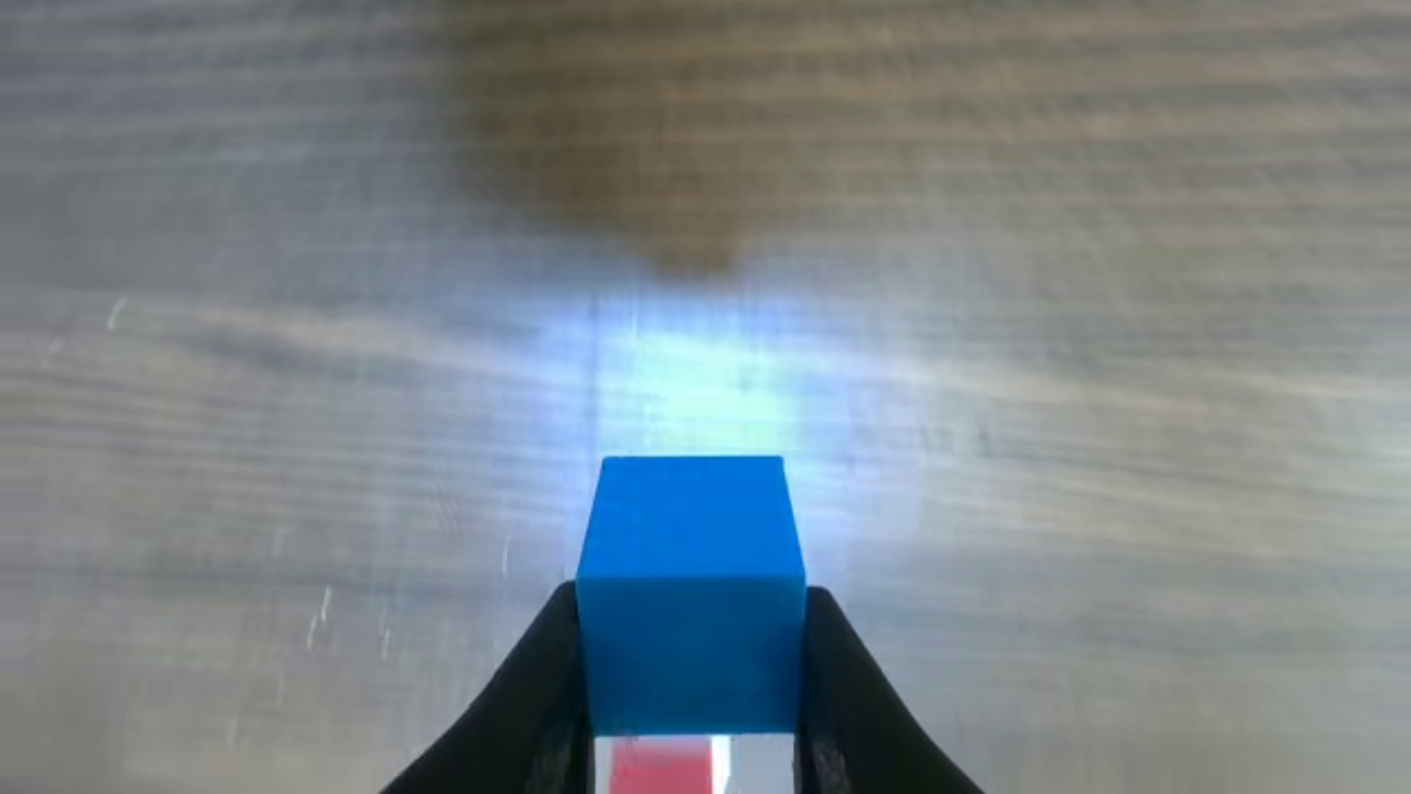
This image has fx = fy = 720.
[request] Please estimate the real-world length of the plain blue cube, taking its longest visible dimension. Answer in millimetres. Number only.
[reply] 37
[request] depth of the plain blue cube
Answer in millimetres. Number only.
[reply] 82
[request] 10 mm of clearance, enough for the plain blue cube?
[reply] Nope
